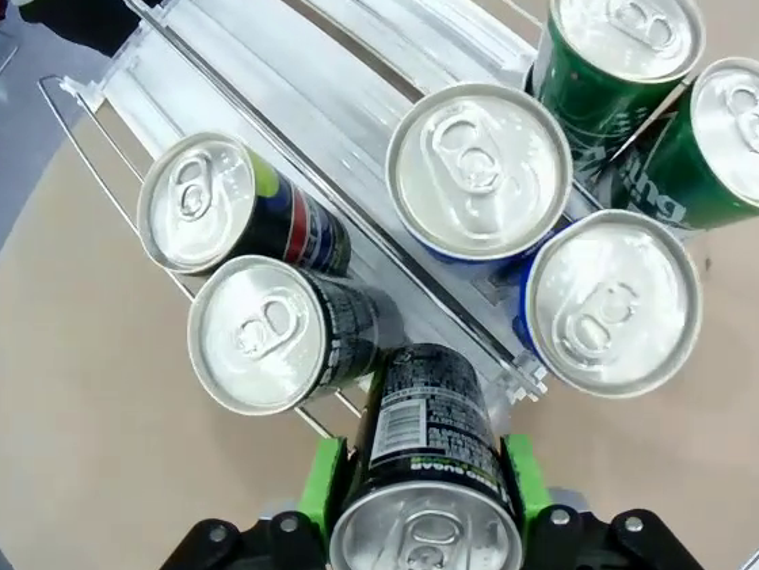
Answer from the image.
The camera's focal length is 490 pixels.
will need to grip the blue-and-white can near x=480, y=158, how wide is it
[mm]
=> 52 mm
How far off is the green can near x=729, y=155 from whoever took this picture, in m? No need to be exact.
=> 0.12 m
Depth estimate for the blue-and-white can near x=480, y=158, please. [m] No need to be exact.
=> 0.13 m
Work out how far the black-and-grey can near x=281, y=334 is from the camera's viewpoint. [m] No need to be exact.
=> 0.15 m
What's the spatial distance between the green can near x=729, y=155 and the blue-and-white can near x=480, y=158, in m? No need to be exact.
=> 0.08 m
